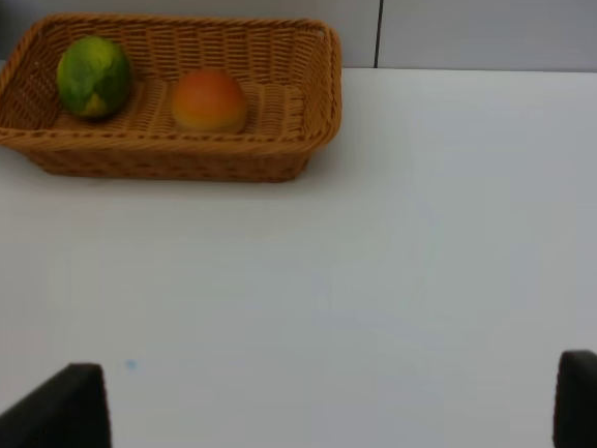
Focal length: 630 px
Depth ordering question: point (507,114) in front of point (70,441) relative to the camera? Write 1 for yes and 0 for no.
0
What distance is point (488,324) from the camera at (cm)? Digits only.
46.5
What is the range offset of point (367,142) behind point (222,258) (cm)? Digits only.
10.3
Which is the far one, point (300,399) or point (530,188)?
point (530,188)
How far from point (488,324) is point (300,399) (cm)? Digits only.
15.3
